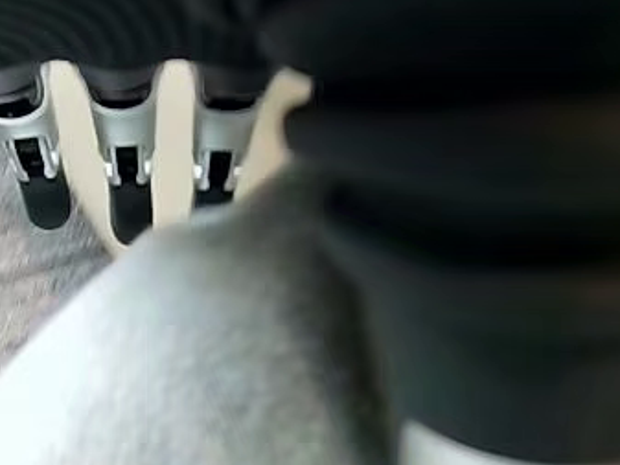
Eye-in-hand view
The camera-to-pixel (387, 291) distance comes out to 0.07 m.
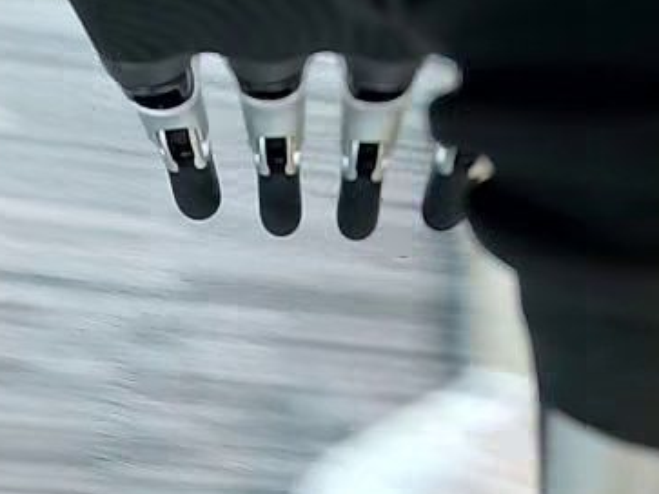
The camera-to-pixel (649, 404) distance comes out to 0.06 m.
